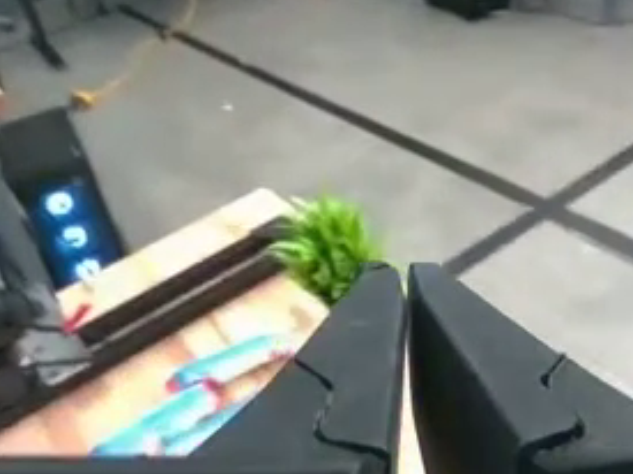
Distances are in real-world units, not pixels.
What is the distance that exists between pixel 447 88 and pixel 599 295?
1.42 m

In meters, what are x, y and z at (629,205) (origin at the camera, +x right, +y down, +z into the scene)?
(0.984, -0.100, 2.314)

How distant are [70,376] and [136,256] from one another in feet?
0.71

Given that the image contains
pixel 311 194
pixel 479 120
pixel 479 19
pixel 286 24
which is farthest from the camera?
pixel 286 24

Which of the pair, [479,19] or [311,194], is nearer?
[311,194]

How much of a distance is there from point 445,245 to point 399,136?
2.412 feet

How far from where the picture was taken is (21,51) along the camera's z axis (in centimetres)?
465.3

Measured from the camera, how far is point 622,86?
2.91 m

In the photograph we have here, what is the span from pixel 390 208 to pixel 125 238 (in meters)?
0.95

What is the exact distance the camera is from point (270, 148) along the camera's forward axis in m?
3.08

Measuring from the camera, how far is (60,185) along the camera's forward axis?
2194 mm

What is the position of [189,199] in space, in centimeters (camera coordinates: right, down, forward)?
(-47.7, -15.0, 287.6)

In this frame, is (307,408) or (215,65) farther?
(215,65)

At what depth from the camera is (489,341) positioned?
80mm

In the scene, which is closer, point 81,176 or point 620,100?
point 81,176

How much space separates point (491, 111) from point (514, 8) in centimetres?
110.4

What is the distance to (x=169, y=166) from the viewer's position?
10.226 ft

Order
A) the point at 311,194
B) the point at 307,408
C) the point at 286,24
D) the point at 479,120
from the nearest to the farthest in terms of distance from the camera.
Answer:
1. the point at 307,408
2. the point at 311,194
3. the point at 479,120
4. the point at 286,24

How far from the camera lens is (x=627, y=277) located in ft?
6.75

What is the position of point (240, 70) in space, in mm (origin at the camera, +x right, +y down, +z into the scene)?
(-387, -865, 3835)

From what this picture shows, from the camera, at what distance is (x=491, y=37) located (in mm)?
3527

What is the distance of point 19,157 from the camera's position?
2.22 m

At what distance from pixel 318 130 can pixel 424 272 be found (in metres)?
3.06
